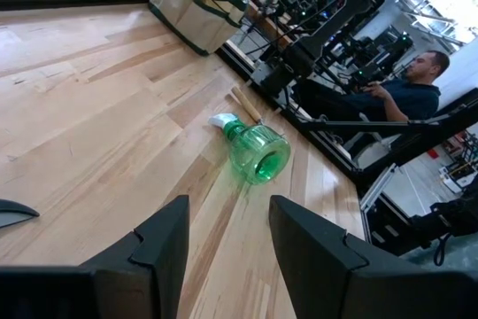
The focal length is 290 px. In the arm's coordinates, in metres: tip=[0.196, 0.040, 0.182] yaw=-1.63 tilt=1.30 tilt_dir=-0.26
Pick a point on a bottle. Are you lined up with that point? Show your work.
Bottle: pixel (259, 151)
Spot straight below the gripper: below the picture
Offset right in the picture ≈ 0.157 m
Offset up in the picture ≈ 0.263 m
Picture right, in the arm's axes = (cos(yaw), sin(yaw)) = (cos(-1.63), sin(-1.63)) = (-0.059, -0.998)
Picture up, in the arm's axes = (-sin(yaw), cos(yaw)) = (0.998, -0.059)
Move = offset right * picture right + offset up * picture up = 0.157 * (-0.059, -0.998) + 0.263 * (0.998, -0.059) = (0.253, -0.172) m
New position = tip + move = (0.196, 0.040) + (0.253, -0.172) = (0.449, -0.132) m
Length of the move = sqrt(0.253^2 + (-0.172)^2) = 0.306 m
Lined up (within 0.02 m)? 0.306 >= 0.02, so no
